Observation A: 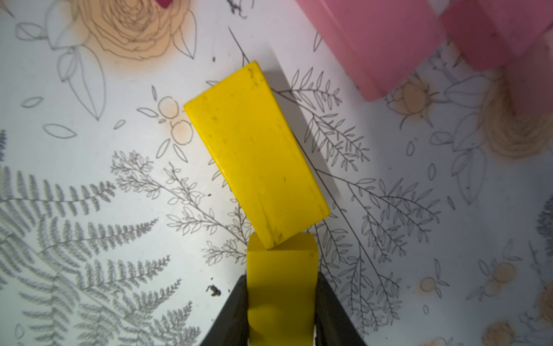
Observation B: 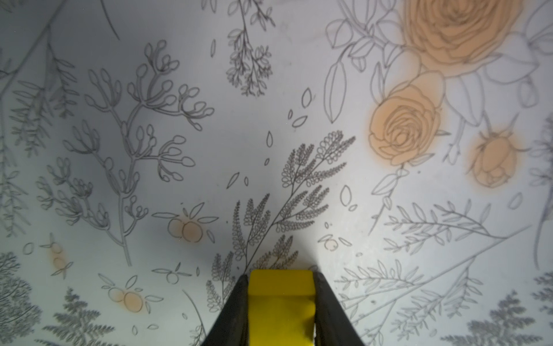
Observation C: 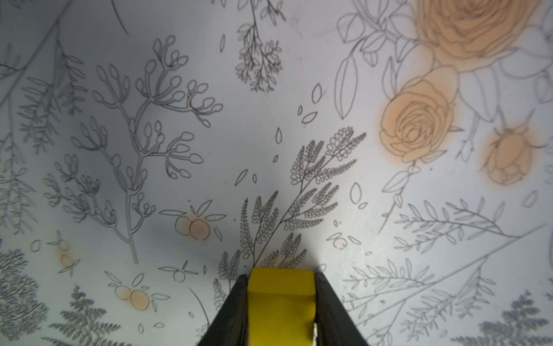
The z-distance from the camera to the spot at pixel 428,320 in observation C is 3.9 inches.
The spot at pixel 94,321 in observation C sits 4.6 inches from the camera.
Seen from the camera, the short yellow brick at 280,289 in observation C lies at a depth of 3.3 inches.
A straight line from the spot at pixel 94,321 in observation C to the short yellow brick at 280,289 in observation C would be 4.8 inches long.
